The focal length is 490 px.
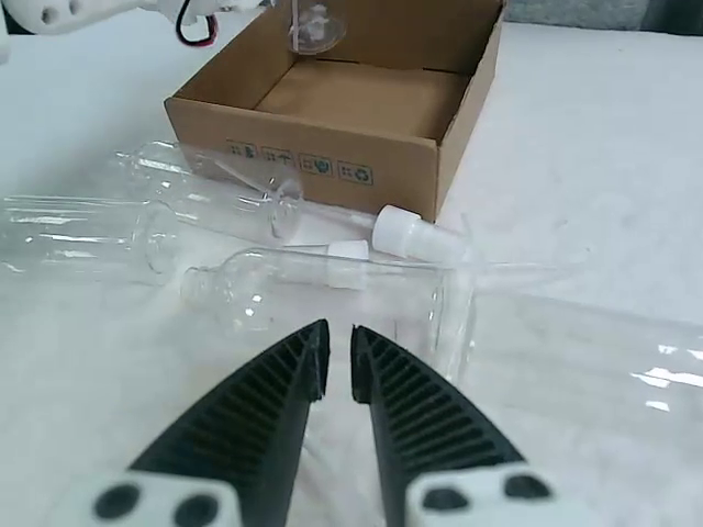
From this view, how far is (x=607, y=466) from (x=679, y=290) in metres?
0.100

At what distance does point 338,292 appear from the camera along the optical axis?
25.6 cm

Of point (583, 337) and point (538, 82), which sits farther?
point (538, 82)

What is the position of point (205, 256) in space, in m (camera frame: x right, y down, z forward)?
(-0.088, -0.004, 0.279)

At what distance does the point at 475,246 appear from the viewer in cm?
27.1

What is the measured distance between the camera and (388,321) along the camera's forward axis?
0.791ft

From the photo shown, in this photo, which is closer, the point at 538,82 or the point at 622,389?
the point at 622,389

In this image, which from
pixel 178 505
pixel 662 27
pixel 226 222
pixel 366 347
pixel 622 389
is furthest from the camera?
pixel 662 27

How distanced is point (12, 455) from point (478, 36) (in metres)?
0.376

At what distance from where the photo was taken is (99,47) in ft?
1.557

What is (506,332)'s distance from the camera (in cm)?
23.5

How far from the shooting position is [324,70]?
1.350 ft

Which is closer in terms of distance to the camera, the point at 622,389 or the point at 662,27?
the point at 622,389

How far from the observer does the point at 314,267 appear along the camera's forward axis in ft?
0.869

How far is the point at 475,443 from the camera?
0.293 feet

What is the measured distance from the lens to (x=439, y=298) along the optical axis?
249mm

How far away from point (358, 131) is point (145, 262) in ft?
0.455

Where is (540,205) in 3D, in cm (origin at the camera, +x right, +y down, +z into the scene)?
(10.4, -3.4, 28.9)

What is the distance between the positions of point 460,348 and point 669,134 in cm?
22.0

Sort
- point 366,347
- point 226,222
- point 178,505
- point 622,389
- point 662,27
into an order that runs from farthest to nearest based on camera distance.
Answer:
point 662,27 → point 226,222 → point 622,389 → point 366,347 → point 178,505

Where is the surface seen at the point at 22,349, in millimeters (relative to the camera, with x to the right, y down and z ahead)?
(-165, 42, 241)

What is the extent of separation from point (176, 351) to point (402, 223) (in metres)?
0.128

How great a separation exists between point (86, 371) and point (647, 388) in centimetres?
25.2
